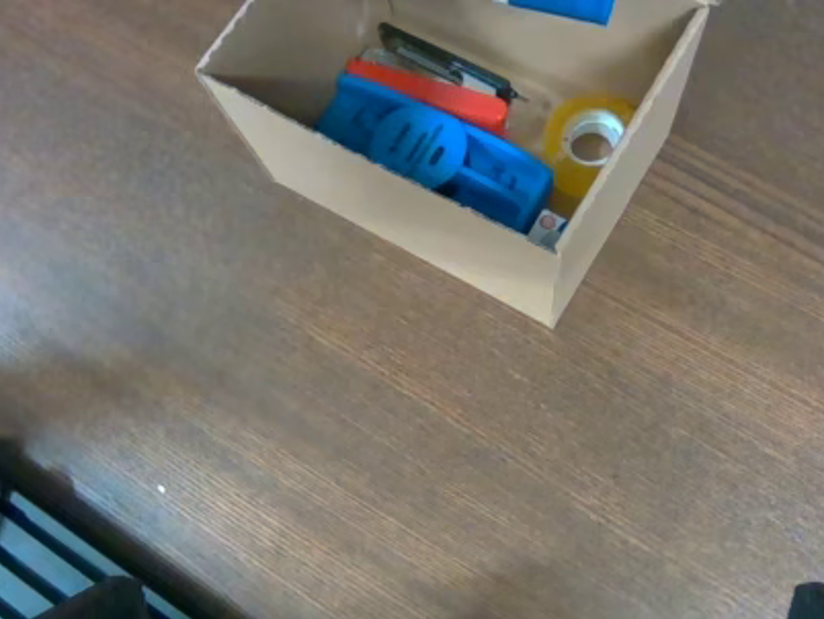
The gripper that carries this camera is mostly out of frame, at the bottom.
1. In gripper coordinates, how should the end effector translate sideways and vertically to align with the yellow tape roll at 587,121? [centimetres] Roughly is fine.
6 centimetres right and 4 centimetres up
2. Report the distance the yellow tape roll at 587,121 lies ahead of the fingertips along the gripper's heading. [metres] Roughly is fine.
0.33 metres
